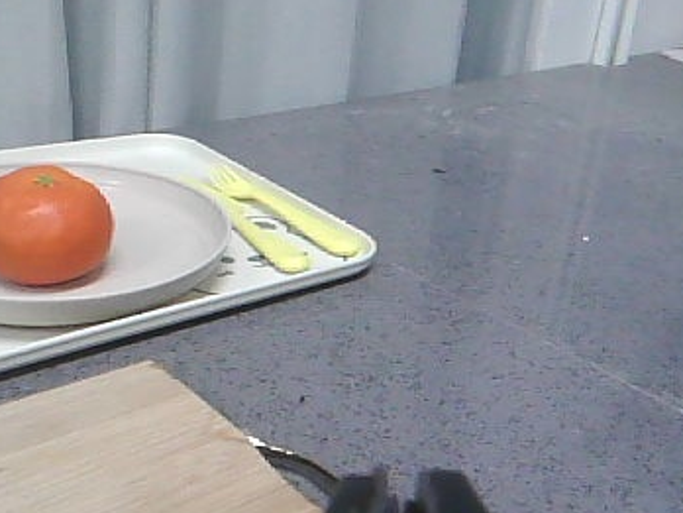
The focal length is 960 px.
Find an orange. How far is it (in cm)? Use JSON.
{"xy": [42, 223], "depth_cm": 50.2}
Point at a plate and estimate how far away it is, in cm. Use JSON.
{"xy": [169, 242], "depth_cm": 61.2}
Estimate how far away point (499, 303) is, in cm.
59.3
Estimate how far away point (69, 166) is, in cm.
64.2
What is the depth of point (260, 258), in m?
0.61
